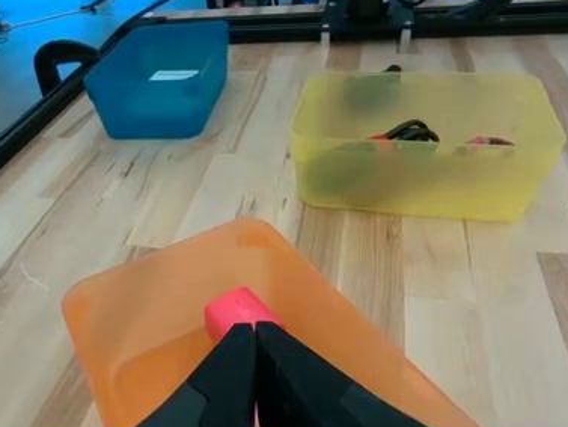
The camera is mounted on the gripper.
Going by the picture, should the yellow bin at <454, 178> be shifted right or left to make it less off-centre?
left
If the robot was trying to centre the orange bin at <136, 305>, did its aim overshoot to the left?
no
Suppose you stand behind the camera facing the same way. Which shoulder, right or left, is the yellow bin at <454, 178> closer to?
right
